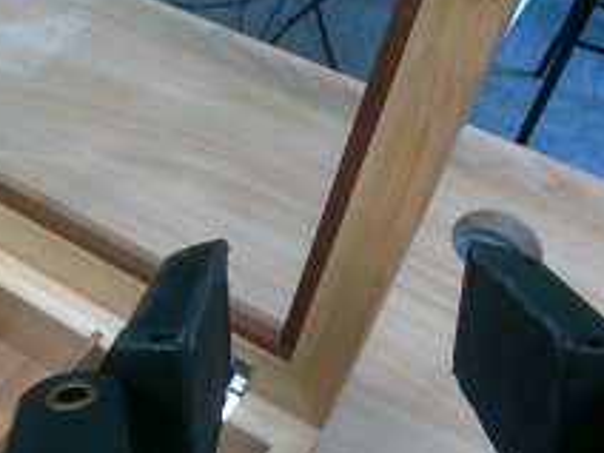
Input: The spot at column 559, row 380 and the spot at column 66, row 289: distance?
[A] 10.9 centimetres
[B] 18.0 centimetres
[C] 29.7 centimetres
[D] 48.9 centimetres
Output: B
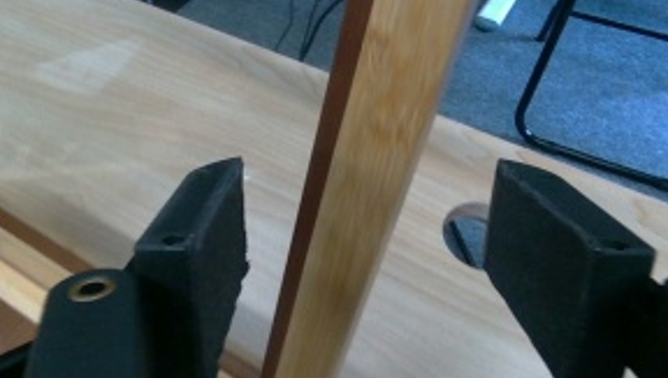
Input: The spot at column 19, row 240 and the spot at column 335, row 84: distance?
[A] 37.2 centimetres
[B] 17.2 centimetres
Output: B
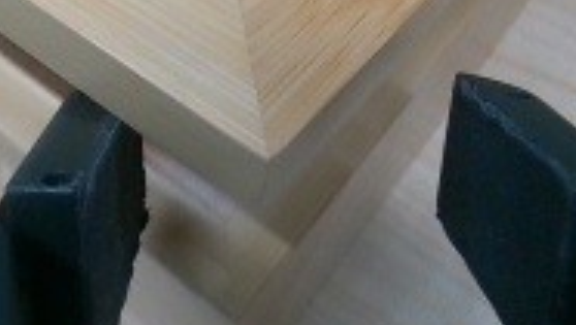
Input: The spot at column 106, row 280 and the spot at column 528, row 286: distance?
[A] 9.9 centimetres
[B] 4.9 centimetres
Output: B
